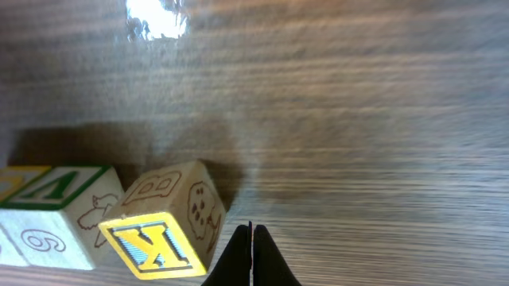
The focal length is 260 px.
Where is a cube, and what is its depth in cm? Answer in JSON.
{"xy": [161, 226], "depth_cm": 8.3}
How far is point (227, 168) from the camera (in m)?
0.103
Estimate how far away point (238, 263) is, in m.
0.065
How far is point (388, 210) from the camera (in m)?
0.101
